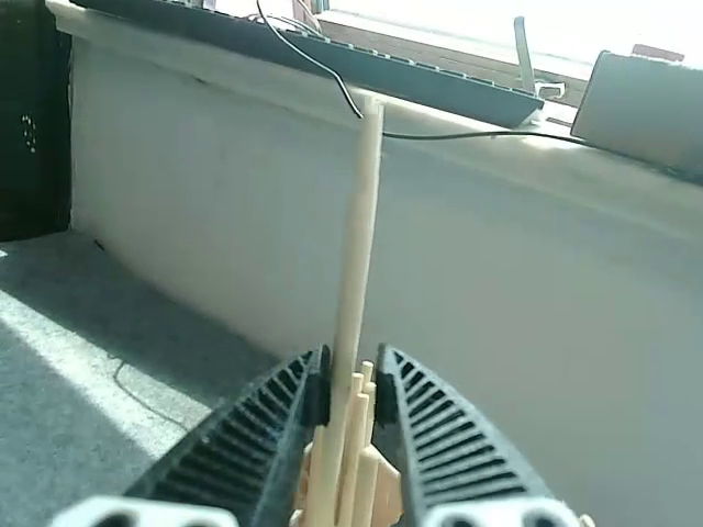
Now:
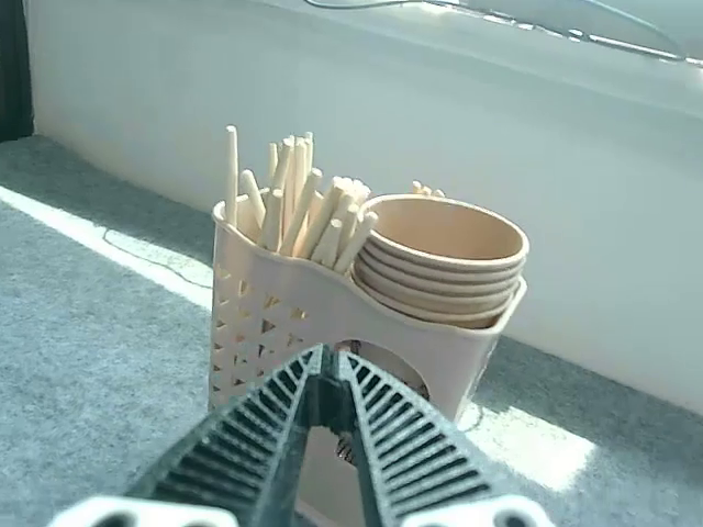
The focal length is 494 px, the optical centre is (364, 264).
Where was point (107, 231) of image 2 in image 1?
[121, 365]
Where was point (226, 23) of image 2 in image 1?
[278, 135]
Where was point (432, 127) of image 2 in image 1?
[523, 278]
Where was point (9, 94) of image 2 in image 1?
[45, 189]
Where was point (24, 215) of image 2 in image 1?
[31, 342]
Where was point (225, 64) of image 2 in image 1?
[274, 178]
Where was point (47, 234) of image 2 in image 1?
[50, 372]
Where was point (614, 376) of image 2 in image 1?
out of view
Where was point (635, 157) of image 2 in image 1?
out of view
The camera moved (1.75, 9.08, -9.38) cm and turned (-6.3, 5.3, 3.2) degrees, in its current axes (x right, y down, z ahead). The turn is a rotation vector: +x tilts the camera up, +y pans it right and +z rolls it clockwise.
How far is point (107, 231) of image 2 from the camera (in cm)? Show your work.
Same point in image 1: (121, 365)
Lens distortion: small
Corrected for the turn = (121, 365) rotated by (6.3, -5.3, -3.2) degrees = (71, 328)
Disparity in y = 328 - 231 = 97 px
Pixels from centre = 328 - 264 = 64 px
Depth = (focal length * move down - pixels from centre * move ahead) / disparity = (494 * 9.08 - 64 * (-9.38)) / 97 = (4485.52 - (-600.32)) / 97 = 5085.84 / 97 = 52.4 cm
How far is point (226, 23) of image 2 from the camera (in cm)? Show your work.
Same point in image 1: (278, 135)
Lens distortion: small
Corrected for the turn = (278, 135) rotated by (6.3, -5.3, -3.2) degrees = (217, 78)
Disparity in y = 78 - 23 = 55 px
Pixels from centre = 78 - 264 = -186 px
Depth = (focal length * move down - pixels from centre * move ahead) / disparity = (494 * 9.08 - (-186) * (-9.38)) / 55 = (4485.52 - 1744.68) / 55 = 2740.84 / 55 = 49.8 cm
